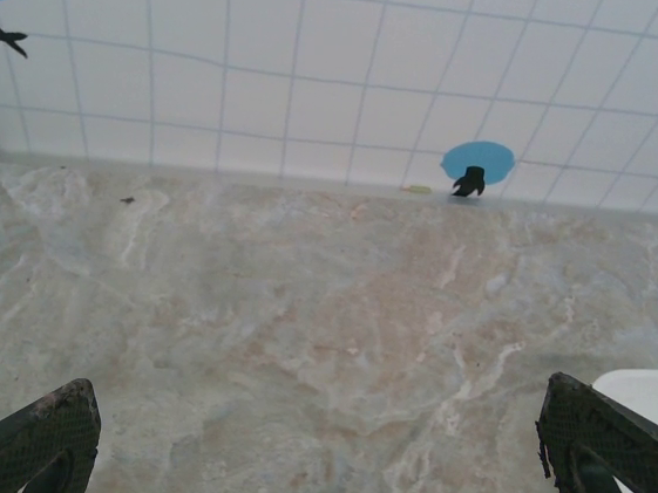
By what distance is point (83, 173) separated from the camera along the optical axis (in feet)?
1.527

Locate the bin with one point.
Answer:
(649, 392)

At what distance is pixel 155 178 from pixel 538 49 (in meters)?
0.421

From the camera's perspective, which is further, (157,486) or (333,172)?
(333,172)

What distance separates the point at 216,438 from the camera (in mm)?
288

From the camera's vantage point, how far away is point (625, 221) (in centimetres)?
56.9

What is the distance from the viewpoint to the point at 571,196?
60.8cm

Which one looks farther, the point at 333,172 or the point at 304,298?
the point at 333,172

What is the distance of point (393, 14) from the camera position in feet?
1.445

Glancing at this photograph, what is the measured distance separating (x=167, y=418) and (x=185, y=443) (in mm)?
22

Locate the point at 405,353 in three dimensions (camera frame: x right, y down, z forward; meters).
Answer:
(0.060, 0.084, 0.364)

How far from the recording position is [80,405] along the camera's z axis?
8.7 cm

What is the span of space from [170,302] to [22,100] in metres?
0.296

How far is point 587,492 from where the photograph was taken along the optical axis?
0.270 feet

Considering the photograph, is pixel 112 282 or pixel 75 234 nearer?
pixel 112 282

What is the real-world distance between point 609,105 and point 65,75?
58.8 cm

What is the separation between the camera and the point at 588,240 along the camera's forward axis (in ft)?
1.723

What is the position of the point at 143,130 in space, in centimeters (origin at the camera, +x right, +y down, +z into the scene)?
(-20.5, -12.8, 49.8)
